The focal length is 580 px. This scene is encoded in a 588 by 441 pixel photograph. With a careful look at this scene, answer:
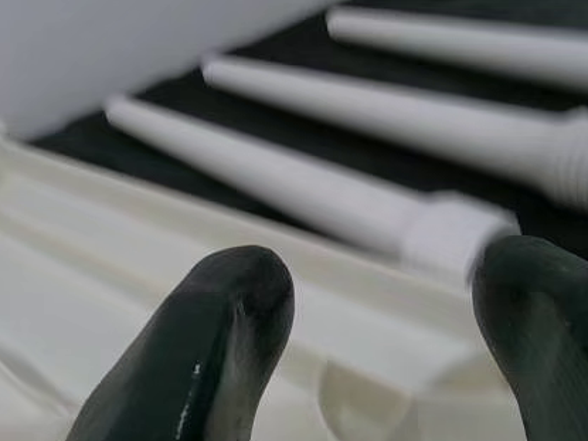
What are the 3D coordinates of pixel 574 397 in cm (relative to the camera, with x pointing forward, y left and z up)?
(6.6, -3.3, -2.1)

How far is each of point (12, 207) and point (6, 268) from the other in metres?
0.062

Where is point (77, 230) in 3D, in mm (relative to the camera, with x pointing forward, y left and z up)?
(367, 134, -6)

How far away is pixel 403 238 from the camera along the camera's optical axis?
0.819 ft

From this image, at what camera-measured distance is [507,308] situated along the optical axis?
0.287 feet

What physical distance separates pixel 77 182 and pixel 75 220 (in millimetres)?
34

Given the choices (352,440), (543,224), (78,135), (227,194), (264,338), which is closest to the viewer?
(264,338)

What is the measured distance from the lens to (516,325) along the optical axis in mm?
85

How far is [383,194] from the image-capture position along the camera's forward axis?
0.271 meters

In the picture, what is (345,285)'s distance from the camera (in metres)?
0.247

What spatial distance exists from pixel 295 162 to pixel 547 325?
0.841 feet

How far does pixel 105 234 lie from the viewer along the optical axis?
353 millimetres

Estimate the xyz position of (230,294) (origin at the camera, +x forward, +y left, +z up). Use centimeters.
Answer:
(8.0, 0.9, -1.0)

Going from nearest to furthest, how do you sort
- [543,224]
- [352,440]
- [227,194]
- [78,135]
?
1. [352,440]
2. [543,224]
3. [227,194]
4. [78,135]

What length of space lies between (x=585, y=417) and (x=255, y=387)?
46 mm

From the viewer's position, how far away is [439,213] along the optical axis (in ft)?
0.805

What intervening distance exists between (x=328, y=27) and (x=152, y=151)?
0.257 metres

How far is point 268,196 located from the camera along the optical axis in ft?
1.087

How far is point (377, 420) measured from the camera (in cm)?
19.9

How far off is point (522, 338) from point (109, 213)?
32.0cm

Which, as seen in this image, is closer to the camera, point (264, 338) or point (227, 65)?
point (264, 338)

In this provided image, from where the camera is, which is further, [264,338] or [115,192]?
[115,192]

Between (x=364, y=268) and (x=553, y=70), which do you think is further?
(x=553, y=70)
